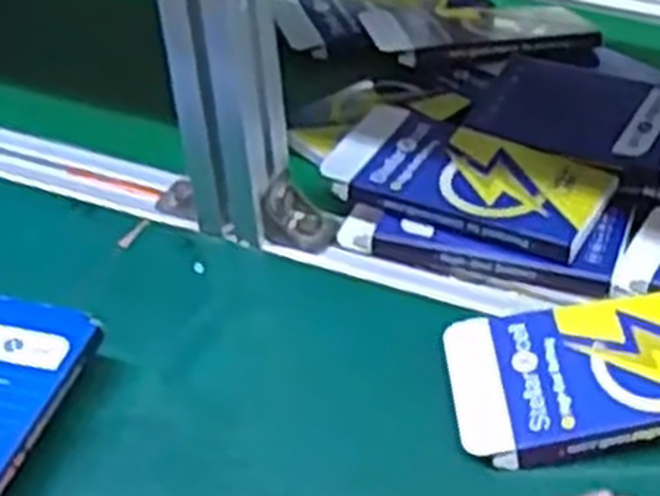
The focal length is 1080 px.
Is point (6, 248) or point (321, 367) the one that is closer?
point (321, 367)

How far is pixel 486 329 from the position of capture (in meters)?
0.529

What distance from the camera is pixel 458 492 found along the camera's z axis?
47.9 cm

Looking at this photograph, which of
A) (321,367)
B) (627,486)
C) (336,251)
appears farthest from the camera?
(336,251)

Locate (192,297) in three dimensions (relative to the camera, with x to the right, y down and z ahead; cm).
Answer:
(-7.1, 2.5, 58.6)

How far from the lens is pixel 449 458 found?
48.8 centimetres

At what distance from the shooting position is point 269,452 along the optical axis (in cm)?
50.2

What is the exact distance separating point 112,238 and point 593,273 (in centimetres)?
26.5

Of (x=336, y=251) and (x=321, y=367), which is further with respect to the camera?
(x=336, y=251)

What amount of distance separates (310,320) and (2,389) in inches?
5.79

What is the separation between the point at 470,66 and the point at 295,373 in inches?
10.62

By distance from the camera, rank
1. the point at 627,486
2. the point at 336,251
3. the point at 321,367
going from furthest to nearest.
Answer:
the point at 336,251 > the point at 321,367 > the point at 627,486

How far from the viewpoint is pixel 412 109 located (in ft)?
2.206

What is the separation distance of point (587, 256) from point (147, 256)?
240 mm

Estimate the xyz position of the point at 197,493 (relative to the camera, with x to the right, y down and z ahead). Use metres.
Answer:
(-0.056, 0.106, 0.488)

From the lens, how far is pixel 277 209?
1.977ft

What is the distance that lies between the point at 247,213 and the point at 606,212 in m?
0.200

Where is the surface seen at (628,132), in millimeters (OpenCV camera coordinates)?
(170, -66, 602)

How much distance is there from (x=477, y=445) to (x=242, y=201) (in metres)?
0.193

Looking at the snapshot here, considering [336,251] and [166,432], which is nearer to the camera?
[166,432]

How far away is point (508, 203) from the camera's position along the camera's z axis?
0.584 metres

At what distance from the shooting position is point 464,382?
509 millimetres

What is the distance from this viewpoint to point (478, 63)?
70.5 cm
